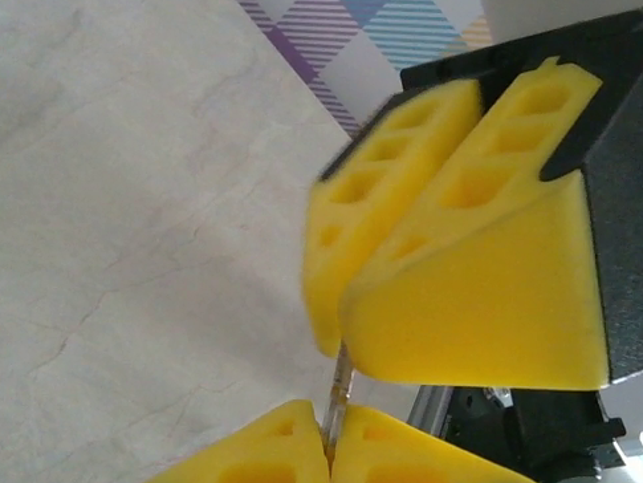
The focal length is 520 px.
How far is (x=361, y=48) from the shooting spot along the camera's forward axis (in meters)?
0.677

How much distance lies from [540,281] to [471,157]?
25 millimetres

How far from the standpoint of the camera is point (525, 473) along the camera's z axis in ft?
1.331

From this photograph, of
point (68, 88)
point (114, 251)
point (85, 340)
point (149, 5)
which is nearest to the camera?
point (85, 340)

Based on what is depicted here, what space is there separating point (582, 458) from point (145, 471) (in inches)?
12.05

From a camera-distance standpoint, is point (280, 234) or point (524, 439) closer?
point (524, 439)

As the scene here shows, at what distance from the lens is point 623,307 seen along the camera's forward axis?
7.9 cm

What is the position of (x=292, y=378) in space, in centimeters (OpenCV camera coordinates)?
(-2.2, 10.5, 40.1)

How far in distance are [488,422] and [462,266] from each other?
432mm

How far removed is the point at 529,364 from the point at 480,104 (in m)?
0.059

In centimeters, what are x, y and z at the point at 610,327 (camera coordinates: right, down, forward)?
(4.3, 1.3, 7.7)

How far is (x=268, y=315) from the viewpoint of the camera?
41.7 centimetres

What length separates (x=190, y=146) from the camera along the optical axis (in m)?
0.454

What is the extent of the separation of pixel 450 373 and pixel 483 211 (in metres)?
0.025

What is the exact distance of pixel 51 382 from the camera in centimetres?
28.7

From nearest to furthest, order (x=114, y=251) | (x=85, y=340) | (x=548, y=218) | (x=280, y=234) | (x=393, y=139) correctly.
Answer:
(x=548, y=218)
(x=393, y=139)
(x=85, y=340)
(x=114, y=251)
(x=280, y=234)

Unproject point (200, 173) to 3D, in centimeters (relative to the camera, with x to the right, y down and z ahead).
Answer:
(-10.3, -5.9, 44.7)

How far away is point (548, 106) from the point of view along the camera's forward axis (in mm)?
91

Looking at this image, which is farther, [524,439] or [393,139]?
[524,439]

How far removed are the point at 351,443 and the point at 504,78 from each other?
85mm

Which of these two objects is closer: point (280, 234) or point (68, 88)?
point (68, 88)

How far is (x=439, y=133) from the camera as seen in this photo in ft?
0.334

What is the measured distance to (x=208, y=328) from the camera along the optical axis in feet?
1.224
